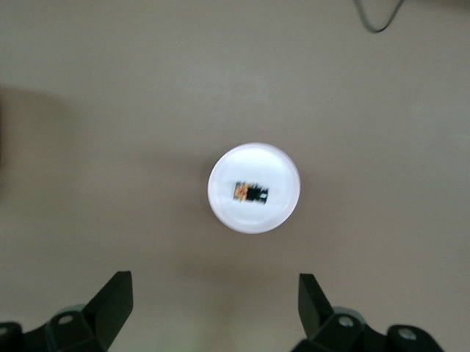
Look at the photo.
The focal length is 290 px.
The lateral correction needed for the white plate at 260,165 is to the right.
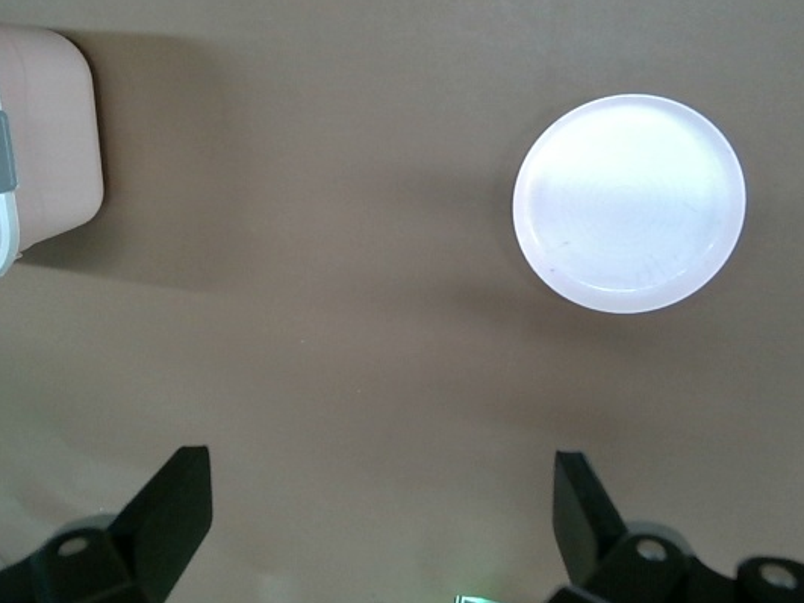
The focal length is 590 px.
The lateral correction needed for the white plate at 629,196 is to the right.
